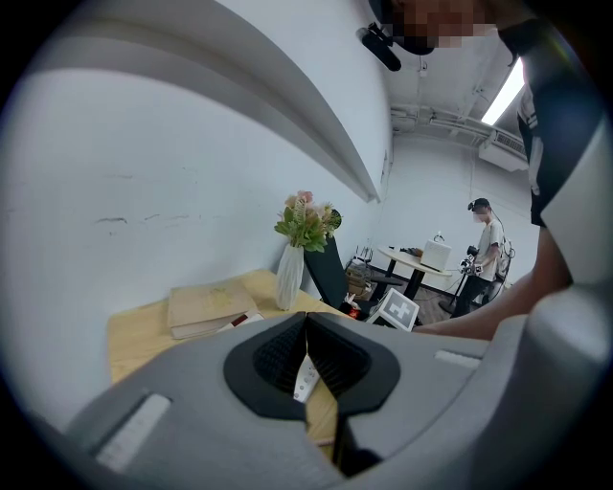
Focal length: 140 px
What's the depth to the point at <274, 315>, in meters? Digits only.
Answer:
0.409
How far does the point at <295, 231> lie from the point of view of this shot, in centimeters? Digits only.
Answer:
35.2
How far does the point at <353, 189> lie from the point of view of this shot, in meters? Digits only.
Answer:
1.485
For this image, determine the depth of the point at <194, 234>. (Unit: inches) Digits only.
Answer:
14.7
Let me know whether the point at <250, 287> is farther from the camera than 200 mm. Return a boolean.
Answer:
true
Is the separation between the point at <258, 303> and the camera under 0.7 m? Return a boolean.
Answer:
true
